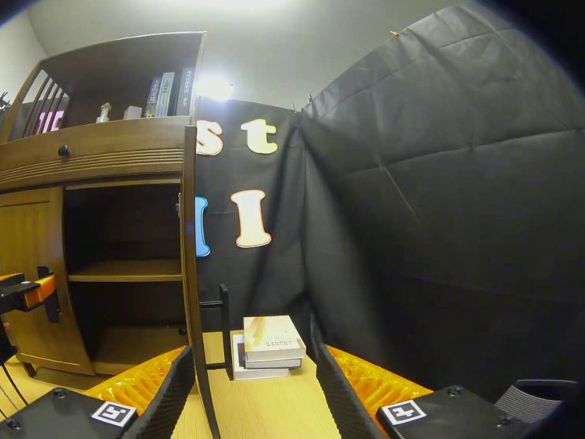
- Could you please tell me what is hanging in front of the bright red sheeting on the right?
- The sheeting is black, not red.
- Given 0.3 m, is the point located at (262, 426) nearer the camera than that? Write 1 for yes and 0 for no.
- 0
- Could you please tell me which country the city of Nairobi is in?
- Nairobi is in Kenya.
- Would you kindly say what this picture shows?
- It shows a gripper's view of a wooden cabinet and a small stack of books or boxes, with dark sheeting and letter shapes behind them.
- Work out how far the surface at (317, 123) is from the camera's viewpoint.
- 1.278 m
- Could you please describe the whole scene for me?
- A wooden cabinet with an open door stands on the left, with a few books and small items on its upper shelf. Dark, creased sheeting covers the wall behind and to the right, with colourful letter shapes on it. A small stack of books or boxes sits on a pale wooden surface, and the gripper's black and orange fingers reach in from the bottom.
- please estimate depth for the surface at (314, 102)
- 1.319 m
